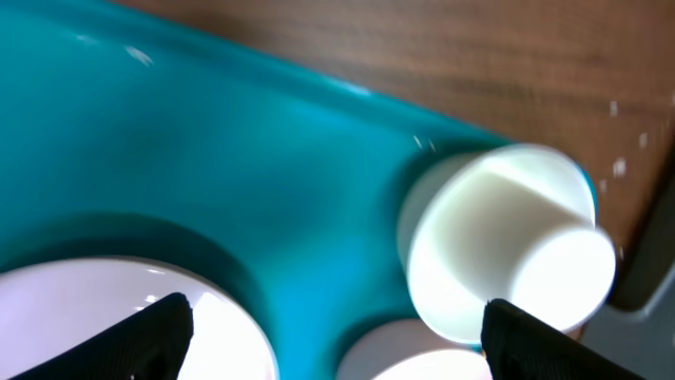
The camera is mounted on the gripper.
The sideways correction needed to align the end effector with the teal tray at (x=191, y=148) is 7.8 centimetres left.
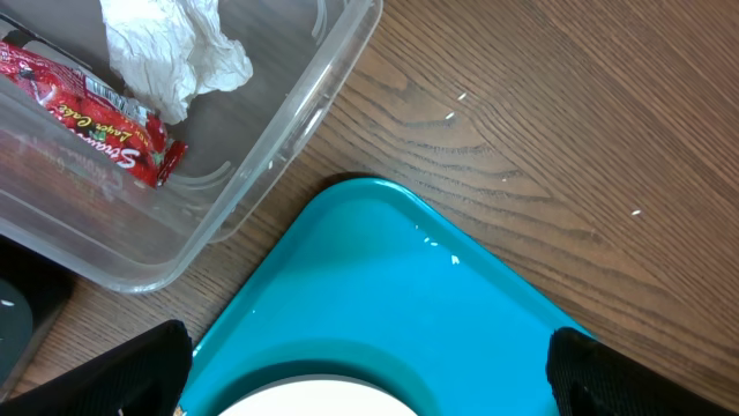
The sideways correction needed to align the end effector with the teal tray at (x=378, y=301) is 0.6 centimetres right.
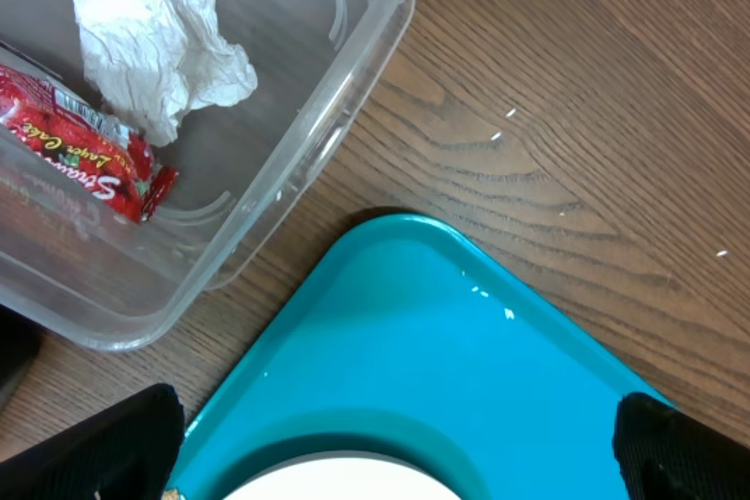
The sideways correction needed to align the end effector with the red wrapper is 13.5 centimetres left.
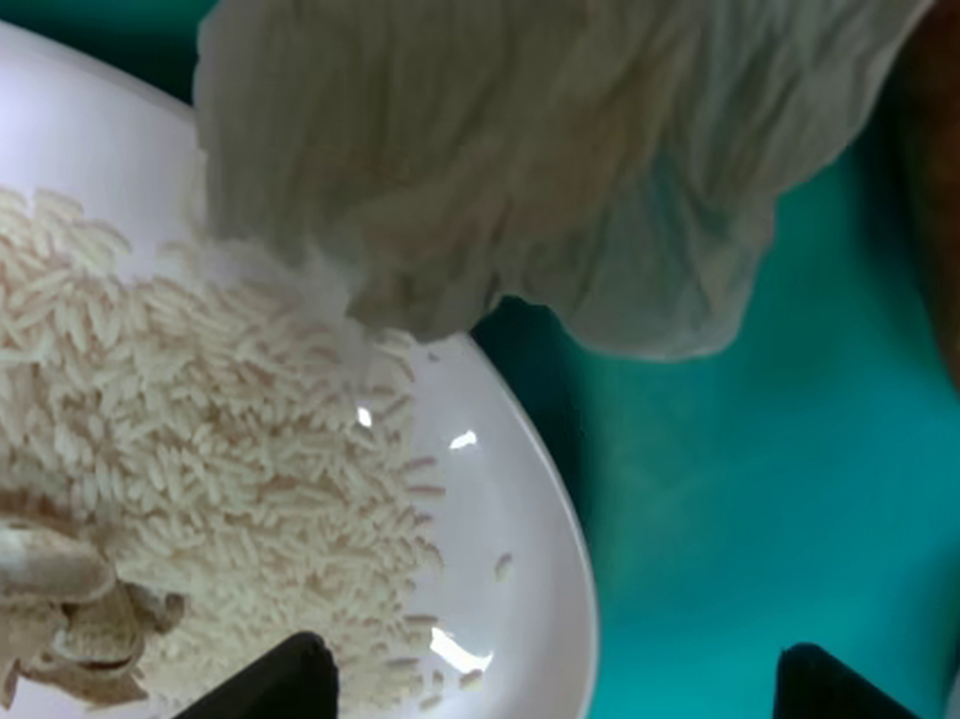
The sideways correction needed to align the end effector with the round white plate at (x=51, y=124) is 6.7 centimetres left.
